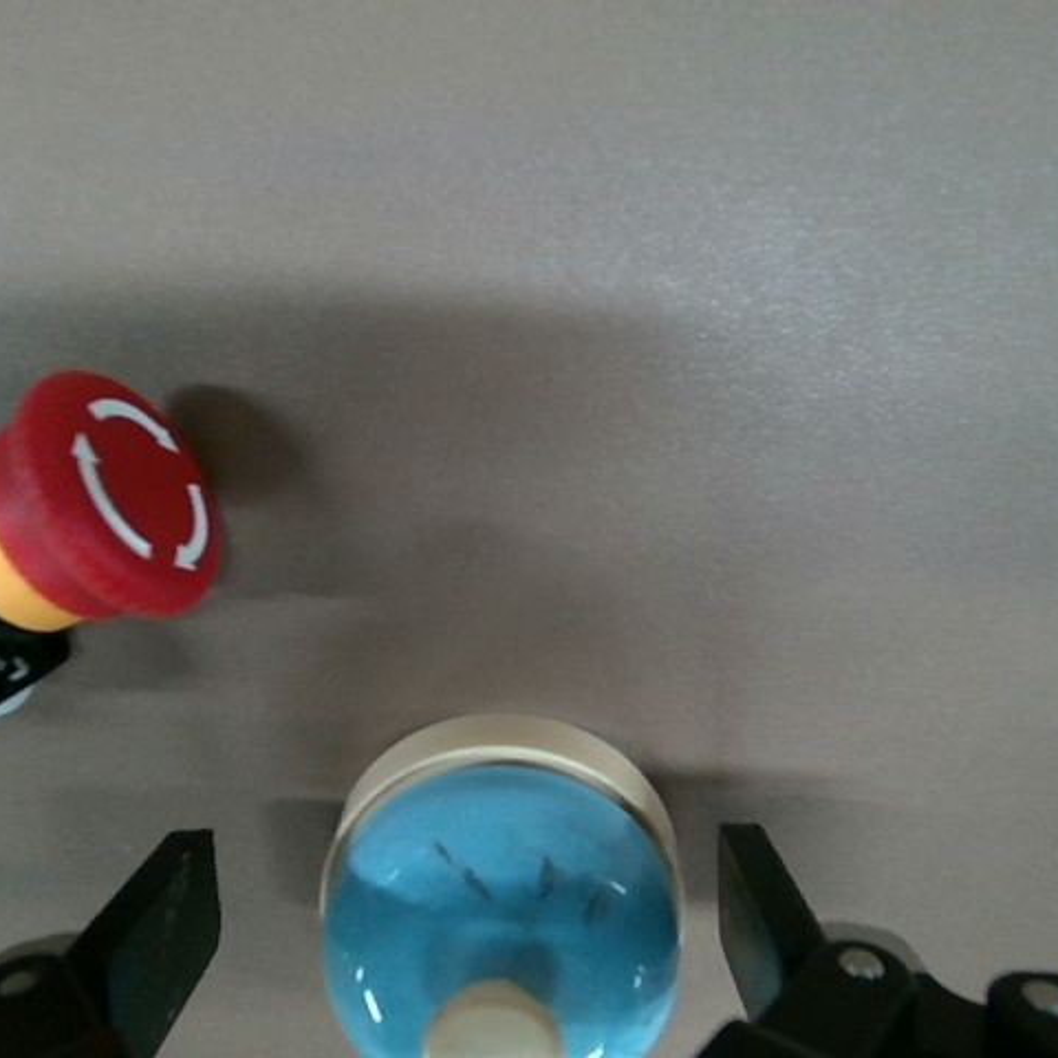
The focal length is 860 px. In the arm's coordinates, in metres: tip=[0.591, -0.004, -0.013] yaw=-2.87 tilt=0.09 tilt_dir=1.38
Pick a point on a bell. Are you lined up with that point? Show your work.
Bell: pixel (501, 909)
Going straight down, the gripper lands at: (467, 842)
Gap right in the image ≈ 0.009 m
Gap up in the image ≈ 0.013 m (as if seen from straight overhead; perspective puts the point's pixel below the landing spot)
Image right, in the arm's axes = (cos(yaw), sin(yaw)) = (cos(-2.87), sin(-2.87)) = (-0.963, -0.268)
Image up, in the arm's axes = (-sin(yaw), cos(yaw)) = (0.268, -0.963)
Move = gap right * image right + gap up * image up = 0.009 * (-0.963, -0.268) + 0.013 * (0.268, -0.963) = (-0.005, -0.015) m
Target = tip + move = (0.591, -0.004) + (-0.005, -0.015) = (0.586, -0.019) m
Distance to move = sqrt((-0.005)^2 + (-0.015)^2) = 0.016 m
Lined up (within 0.02 m)? 0.016 < 0.02, so yes
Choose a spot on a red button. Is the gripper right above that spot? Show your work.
Red button: pixel (89, 499)
Going straight down, the gripper lands at: (467, 842)
Gap right in the image ≈ -0.047 m
Gap up in the image ≈ 0.073 m
Image right, in the arm's axes = (cos(yaw), sin(yaw)) = (cos(-2.87), sin(-2.87)) = (-0.963, -0.268)
Image up, in the arm's axes = (-sin(yaw), cos(yaw)) = (0.268, -0.963)
Move = gap right * image right + gap up * image up = -0.047 * (-0.963, -0.268) + 0.073 * (0.268, -0.963) = (0.065, -0.058) m
Target = tip + move = (0.591, -0.004) + (0.065, -0.058) = (0.656, -0.062) m
Distance to move = sqrt(0.065^2 + (-0.058)^2) = 0.087 m
Lined up (within 0.02 m)? 0.087 >= 0.02, so no
